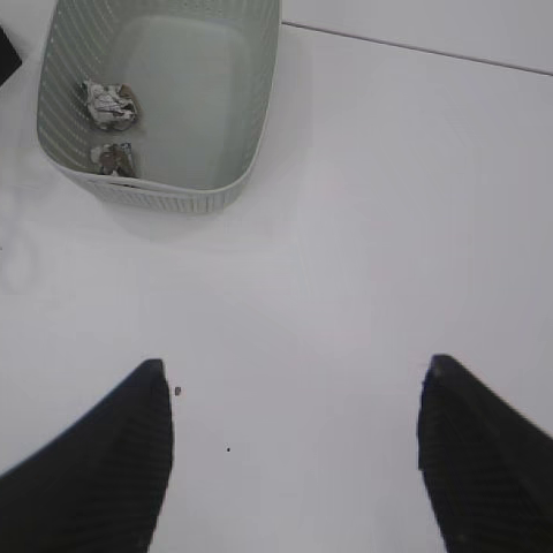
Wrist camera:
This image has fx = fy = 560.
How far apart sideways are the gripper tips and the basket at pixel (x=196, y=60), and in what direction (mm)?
Left 77 millimetres
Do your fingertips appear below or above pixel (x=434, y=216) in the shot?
Below
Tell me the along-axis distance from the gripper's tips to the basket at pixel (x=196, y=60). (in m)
0.428 metres
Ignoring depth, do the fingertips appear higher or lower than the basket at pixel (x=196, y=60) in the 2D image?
Lower
